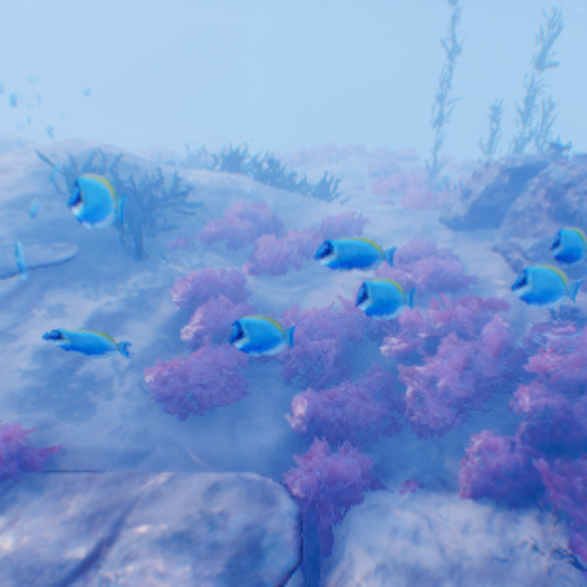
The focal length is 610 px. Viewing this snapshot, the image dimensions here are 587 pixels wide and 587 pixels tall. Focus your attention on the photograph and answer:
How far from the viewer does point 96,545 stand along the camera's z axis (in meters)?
6.09

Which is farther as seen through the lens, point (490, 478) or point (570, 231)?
point (490, 478)

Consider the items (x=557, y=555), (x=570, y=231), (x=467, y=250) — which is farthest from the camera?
(x=467, y=250)

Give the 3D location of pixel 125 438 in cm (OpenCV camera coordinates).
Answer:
(-238, 213, 878)

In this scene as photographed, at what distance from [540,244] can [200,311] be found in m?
6.54

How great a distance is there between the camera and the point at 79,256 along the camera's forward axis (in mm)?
12090

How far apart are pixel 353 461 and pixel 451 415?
196 centimetres

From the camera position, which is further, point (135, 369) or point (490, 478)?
point (135, 369)

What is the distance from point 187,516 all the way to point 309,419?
3424mm

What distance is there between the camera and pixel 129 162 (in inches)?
606

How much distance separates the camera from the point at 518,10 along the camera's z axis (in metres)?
52.6

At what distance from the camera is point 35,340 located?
10.0 m

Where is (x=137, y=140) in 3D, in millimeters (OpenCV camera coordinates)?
(-12935, -12375, 54564)

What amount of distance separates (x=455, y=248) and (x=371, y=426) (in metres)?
6.84

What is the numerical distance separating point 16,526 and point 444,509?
539cm

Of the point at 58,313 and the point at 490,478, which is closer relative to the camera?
the point at 490,478

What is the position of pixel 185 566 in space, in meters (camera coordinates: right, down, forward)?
(-1.01, 2.59, 5.58)

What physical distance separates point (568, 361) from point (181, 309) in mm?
6535

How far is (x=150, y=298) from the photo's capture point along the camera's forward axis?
11305 millimetres

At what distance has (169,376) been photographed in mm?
9550

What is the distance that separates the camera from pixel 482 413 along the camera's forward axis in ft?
31.0

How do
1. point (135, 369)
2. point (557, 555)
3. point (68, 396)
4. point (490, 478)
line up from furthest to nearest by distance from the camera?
point (135, 369) > point (68, 396) > point (490, 478) > point (557, 555)

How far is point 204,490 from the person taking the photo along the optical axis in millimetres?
6596
